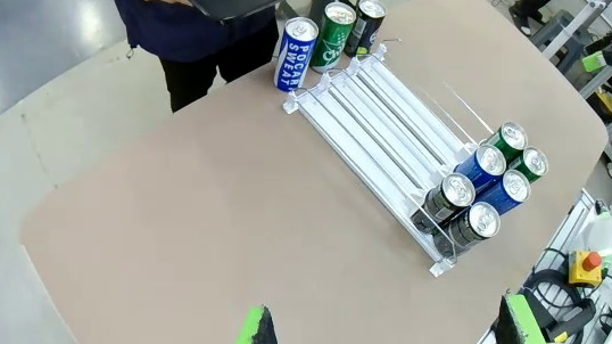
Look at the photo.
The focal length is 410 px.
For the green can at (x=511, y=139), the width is 0.050 m.
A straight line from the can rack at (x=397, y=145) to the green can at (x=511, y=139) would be 0.198 m long.
